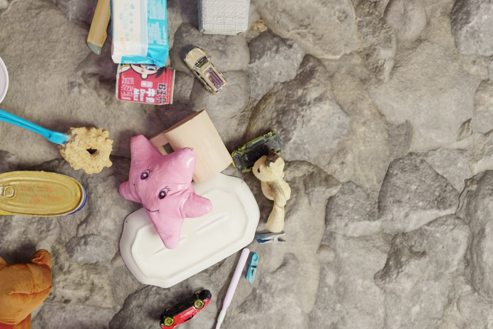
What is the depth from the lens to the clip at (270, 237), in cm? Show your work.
Edge pixels: (254, 237), (284, 234)
Actual size across the view ≈ 5.8 cm
Apparent size = √((284 − 254)² + (237 − 234)²) = 30 px
Focal length ≈ 460 px
Distance from the camera = focal length × actual size ÷ apparent size = 460 × 5.8 ÷ 30 = 88.9 cm
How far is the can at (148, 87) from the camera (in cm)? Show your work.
Edge pixels: (116, 84), (174, 84)
Actual size across the view ≈ 9.9 cm
Apparent size = 174 − 116 = 58 px
Distance from the camera = focal length × actual size ÷ apparent size = 460 × 9.9 ÷ 58 = 78.5 cm
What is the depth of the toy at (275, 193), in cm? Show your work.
Edge pixels: (262, 156), (282, 230)
Actual size across the view ≈ 14.1 cm
Apparent size = √((282 − 262)² + (230 − 156)²) = 77 px
Distance from the camera = focal length × actual size ÷ apparent size = 460 × 14.1 ÷ 77 = 84.2 cm
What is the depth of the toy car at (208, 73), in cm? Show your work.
Edge pixels: (189, 49), (221, 90)
Actual size across the view ≈ 9.2 cm
Apparent size = √((221 − 189)² + (90 − 49)²) = 52 px
Distance from the camera = focal length × actual size ÷ apparent size = 460 × 9.2 ÷ 52 = 81.4 cm
